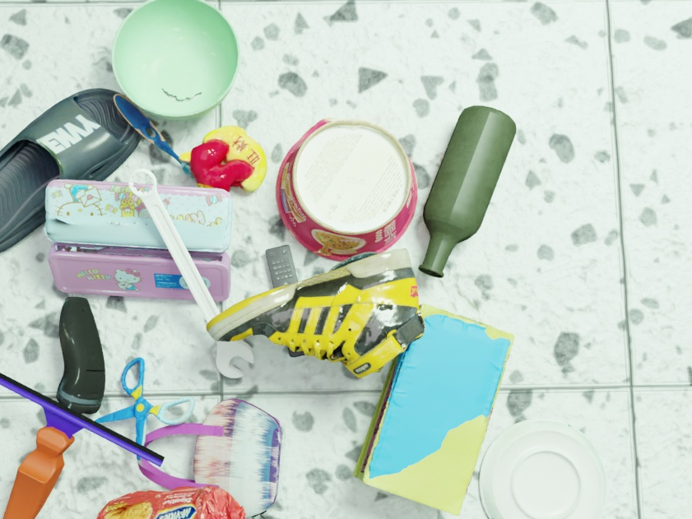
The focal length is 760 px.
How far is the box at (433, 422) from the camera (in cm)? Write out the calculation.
Opposite edges: (466, 318), (406, 499)
Real size across the view ≈ 22.3 cm
Size in the image = √((466 - 406)² + (499 - 318)²) = 191 px
Depth = focal length · real size / size in the image = 760 · 22.3 / 191 = 88.7 cm
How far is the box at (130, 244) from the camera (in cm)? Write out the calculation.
Opposite edges: (44, 232), (230, 241)
Real size across the view ≈ 21.6 cm
Size in the image = √((230 - 44)² + (241 - 232)²) = 186 px
Depth = focal length · real size / size in the image = 760 · 21.6 / 186 = 88.3 cm
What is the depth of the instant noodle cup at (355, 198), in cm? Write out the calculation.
Opposite edges: (275, 189), (417, 189)
Real size across the view ≈ 17.0 cm
Size in the image = 417 - 275 = 142 px
Depth = focal length · real size / size in the image = 760 · 17.0 / 142 = 91.0 cm
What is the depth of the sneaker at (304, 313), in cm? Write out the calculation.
Opposite edges: (208, 333), (410, 260)
Real size across the view ≈ 23.7 cm
Size in the image = √((410 - 208)² + (333 - 260)²) = 215 px
Depth = focal length · real size / size in the image = 760 · 23.7 / 215 = 83.8 cm
